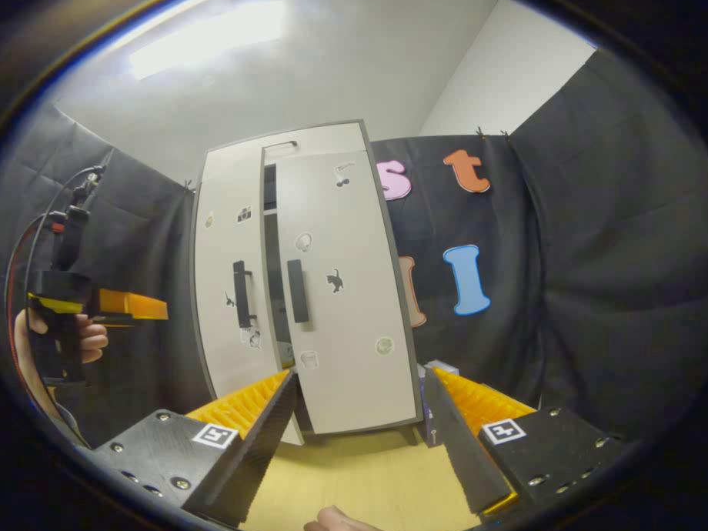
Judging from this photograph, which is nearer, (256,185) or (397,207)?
(256,185)

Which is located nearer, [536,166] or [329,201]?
[329,201]

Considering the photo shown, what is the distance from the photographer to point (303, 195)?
1.893 feet

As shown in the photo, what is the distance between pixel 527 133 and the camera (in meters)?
0.808

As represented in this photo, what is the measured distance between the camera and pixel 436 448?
422mm

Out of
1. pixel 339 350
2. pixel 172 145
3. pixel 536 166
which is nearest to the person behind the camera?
pixel 339 350

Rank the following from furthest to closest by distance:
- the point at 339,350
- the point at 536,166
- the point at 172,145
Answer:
1. the point at 172,145
2. the point at 536,166
3. the point at 339,350

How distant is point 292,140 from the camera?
64.3cm

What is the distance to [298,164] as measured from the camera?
60.7 centimetres

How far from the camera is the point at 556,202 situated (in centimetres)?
75.3

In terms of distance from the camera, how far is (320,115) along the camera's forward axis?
66.89 inches

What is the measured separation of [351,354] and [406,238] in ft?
2.018

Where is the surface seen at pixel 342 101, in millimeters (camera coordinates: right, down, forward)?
(-103, -1501, 1575)

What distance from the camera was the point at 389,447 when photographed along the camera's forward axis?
18.80 inches

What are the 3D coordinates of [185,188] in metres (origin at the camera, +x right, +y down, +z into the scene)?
(-0.949, -0.493, 1.081)

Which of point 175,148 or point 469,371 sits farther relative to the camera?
point 175,148

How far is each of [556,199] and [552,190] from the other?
2.12 inches

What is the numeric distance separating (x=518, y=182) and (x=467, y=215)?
0.371m

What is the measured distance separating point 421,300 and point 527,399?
84.7 centimetres

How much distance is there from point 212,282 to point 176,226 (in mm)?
804

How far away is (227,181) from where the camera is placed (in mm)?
609

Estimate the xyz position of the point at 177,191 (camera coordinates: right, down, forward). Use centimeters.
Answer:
(-97.3, -46.9, 104.0)

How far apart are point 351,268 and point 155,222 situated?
1.125 meters
